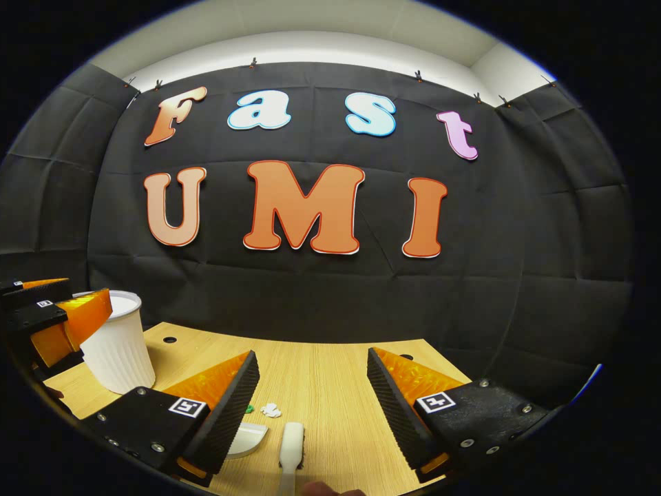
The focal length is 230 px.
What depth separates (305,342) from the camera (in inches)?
24.06

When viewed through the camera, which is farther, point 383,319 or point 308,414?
point 383,319

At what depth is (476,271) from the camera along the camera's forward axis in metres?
0.62

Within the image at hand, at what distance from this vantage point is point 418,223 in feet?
1.90

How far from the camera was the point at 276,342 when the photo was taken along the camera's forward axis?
599mm

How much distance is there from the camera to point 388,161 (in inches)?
22.01

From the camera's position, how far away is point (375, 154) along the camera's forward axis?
0.56 meters

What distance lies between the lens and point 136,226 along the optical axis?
0.52 m

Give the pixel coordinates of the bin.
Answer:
(117, 351)

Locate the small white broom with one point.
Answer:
(290, 448)

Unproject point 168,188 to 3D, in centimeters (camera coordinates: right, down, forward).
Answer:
(-49.1, -21.6, 52.0)

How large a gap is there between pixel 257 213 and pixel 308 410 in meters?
0.54

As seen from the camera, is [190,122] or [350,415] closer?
[350,415]

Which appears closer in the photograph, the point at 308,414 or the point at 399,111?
the point at 308,414

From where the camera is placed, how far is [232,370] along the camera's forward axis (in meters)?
0.10

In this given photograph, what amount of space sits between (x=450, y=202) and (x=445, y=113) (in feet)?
1.26

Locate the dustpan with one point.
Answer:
(250, 438)

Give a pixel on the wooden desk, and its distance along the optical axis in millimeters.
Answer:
[332, 385], 415 millimeters

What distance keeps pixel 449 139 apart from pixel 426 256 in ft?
1.46

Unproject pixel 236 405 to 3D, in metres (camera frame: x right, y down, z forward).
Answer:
(-0.045, 0.092, 0.078)

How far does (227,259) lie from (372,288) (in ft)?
1.36
